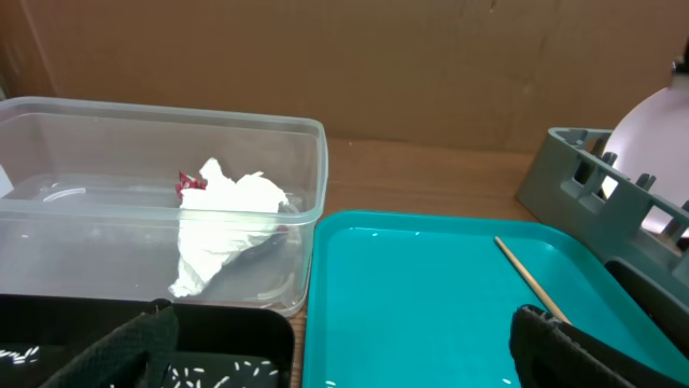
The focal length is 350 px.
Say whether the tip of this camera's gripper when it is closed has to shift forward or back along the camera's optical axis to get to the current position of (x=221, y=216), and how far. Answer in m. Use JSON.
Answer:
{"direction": "forward", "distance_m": 0.125}

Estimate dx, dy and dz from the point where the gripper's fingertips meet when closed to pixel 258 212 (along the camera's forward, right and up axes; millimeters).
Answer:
(129, -54, 22)

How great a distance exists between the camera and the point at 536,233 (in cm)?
40.8

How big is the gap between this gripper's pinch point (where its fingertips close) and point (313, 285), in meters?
0.215

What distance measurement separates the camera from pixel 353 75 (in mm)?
563

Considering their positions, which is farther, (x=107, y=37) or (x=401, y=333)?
(x=107, y=37)

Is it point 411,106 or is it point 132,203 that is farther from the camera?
point 411,106

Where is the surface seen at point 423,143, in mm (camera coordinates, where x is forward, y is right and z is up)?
(628, 140, 92)

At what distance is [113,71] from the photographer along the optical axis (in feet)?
1.843

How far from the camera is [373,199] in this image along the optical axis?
45.7 cm

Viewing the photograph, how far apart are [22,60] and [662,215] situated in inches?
35.09

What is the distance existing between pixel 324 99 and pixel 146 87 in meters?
0.295

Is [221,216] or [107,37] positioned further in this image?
[107,37]

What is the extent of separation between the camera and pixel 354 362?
0.258 m

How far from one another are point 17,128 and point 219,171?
0.196 metres

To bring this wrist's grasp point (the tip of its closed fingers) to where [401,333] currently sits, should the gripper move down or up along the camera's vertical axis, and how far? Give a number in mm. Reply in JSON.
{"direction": "down", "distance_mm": 79}

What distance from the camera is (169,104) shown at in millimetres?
590

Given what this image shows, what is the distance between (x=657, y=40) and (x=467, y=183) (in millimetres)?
377

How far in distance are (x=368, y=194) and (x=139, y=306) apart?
299 mm

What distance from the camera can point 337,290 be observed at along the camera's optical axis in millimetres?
316

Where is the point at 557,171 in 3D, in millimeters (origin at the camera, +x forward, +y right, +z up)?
(435, 265, 29)

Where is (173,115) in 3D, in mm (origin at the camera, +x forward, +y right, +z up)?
(362, -179, 82)

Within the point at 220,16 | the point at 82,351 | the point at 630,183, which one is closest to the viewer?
the point at 82,351

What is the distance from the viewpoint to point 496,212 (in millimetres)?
461

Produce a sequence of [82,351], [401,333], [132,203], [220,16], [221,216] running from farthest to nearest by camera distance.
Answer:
1. [220,16]
2. [132,203]
3. [401,333]
4. [221,216]
5. [82,351]

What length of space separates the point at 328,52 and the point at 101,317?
1.497 feet

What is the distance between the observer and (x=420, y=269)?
0.350 meters
